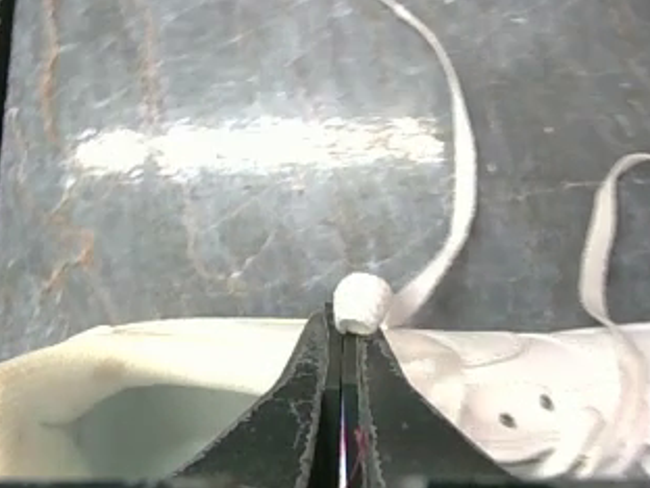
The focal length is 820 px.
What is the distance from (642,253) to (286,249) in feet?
0.430

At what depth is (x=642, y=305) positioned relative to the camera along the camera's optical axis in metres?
0.288

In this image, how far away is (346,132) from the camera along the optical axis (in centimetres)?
31.5

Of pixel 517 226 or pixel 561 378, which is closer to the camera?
pixel 561 378

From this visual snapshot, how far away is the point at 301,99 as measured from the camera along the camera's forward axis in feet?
1.049

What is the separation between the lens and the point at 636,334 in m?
0.245

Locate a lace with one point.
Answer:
[465, 178]

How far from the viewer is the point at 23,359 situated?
20.4cm

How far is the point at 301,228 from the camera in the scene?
31.2 centimetres

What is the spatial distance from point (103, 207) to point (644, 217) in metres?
0.207

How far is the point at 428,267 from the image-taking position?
0.302 metres

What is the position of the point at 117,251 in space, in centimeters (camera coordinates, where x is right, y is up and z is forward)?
(-8.1, -0.3, 32.2)

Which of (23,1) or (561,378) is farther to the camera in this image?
(23,1)

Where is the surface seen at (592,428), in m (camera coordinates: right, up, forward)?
(0.066, -0.045, 0.198)

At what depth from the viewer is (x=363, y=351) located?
0.407ft

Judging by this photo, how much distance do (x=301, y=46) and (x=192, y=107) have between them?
49 millimetres

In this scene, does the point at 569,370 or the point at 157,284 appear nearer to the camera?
the point at 569,370

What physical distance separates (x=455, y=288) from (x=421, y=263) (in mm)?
15
